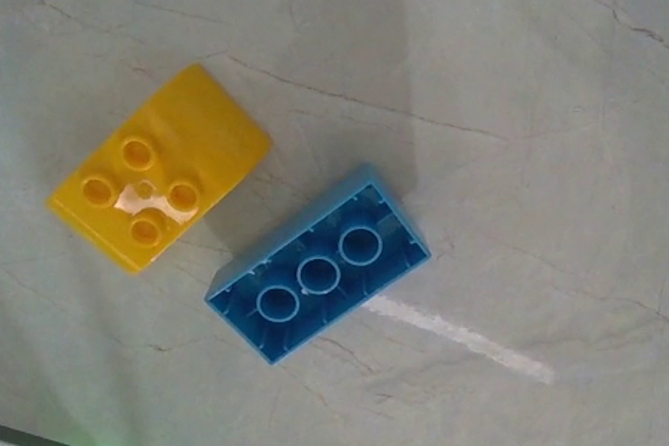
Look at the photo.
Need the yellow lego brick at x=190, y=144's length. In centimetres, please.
roughly 5.8 centimetres
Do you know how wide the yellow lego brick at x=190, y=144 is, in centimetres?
roughly 3.0 centimetres
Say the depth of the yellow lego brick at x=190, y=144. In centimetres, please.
roughly 15.6 centimetres
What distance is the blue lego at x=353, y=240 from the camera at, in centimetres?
roughly 17.4 centimetres
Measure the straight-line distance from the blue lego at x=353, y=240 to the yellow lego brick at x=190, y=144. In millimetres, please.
roughly 53 millimetres
